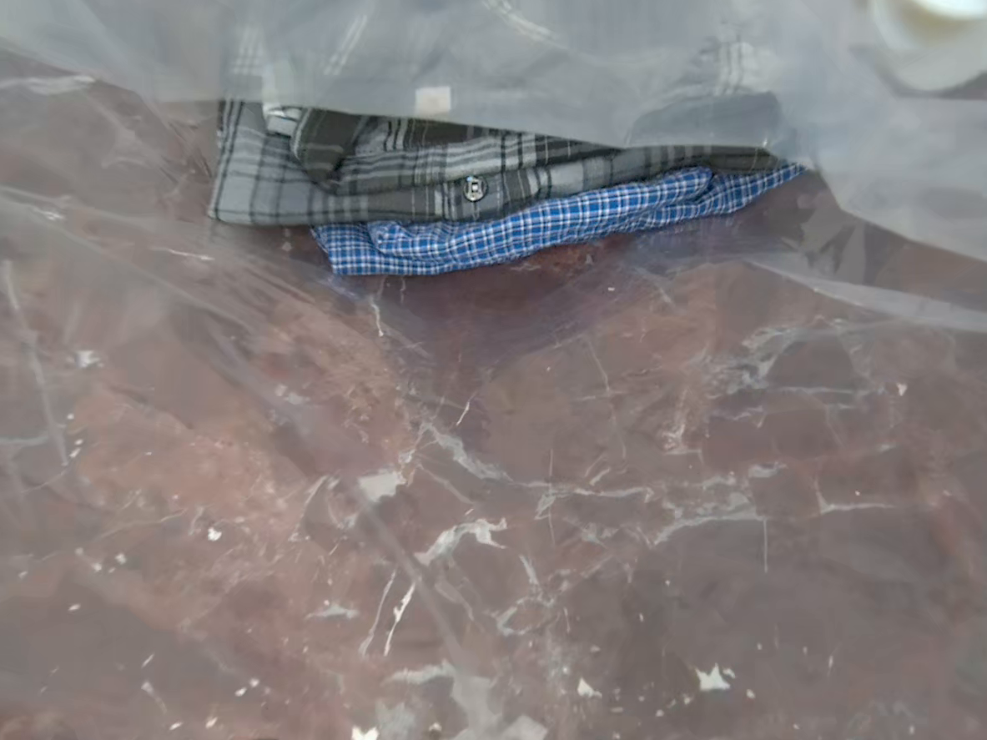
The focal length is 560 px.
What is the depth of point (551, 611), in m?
0.237
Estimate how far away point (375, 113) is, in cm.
32.5
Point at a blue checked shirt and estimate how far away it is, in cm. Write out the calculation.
Position in the image: (384, 245)
Endpoints: (329, 257), (772, 187)
Apparent size = sqrt((772 - 329)^2 + (257 - 187)^2) = 448 px
Real size ≈ 25.6 cm
Depth = focal length * real size / apparent size = 560 * 25.6 / 448 = 32.0 cm
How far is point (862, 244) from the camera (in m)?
0.310
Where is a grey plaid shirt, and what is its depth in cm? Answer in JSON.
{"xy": [356, 168], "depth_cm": 31.4}
